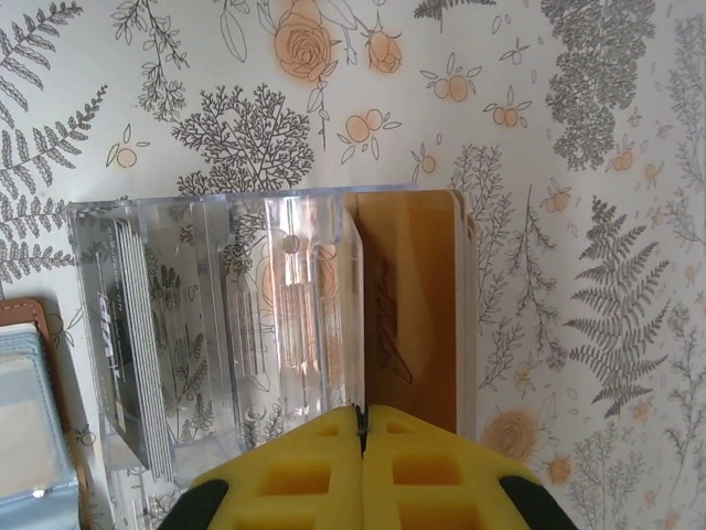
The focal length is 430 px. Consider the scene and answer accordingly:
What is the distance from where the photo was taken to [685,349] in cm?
32.5

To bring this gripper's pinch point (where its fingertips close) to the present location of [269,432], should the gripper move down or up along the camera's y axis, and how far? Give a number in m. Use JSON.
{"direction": "down", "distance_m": 0.047}

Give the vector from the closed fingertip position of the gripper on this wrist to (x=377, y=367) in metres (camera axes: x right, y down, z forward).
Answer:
(0.005, -0.006, 0.031)

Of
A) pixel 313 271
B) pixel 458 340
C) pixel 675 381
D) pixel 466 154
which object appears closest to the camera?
pixel 458 340

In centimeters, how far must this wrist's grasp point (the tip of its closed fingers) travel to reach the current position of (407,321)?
2.9

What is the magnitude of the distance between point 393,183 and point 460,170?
0.041m

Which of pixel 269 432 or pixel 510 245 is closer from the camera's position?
pixel 269 432

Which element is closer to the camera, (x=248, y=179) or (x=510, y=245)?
(x=248, y=179)

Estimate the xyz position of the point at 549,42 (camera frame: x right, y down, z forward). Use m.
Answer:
(0.109, -0.125, 0.240)

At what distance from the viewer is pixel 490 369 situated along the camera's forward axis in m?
0.257

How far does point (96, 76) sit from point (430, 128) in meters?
0.150

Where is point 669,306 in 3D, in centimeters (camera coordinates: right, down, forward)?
(22.8, 3.0, 31.0)

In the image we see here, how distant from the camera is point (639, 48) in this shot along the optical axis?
26.5cm

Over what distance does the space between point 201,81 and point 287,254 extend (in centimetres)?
8.2

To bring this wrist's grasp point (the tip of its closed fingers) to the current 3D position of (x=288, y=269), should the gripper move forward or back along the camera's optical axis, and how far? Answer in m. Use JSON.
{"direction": "forward", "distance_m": 0.110}

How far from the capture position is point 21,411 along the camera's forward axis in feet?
0.533

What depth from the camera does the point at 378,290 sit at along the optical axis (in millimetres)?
118

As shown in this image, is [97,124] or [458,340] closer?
[458,340]

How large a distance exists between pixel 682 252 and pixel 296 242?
0.929 feet

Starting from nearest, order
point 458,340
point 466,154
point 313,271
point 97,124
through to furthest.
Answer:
point 458,340 → point 97,124 → point 313,271 → point 466,154

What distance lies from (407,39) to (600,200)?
15.9 centimetres

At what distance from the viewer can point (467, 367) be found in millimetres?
100

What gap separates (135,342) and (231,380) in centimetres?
7.5

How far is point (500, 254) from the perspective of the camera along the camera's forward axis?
0.814 ft

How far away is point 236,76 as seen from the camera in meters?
0.184

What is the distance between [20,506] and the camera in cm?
16.7

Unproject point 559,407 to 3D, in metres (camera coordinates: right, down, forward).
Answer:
(0.135, 0.095, 0.284)
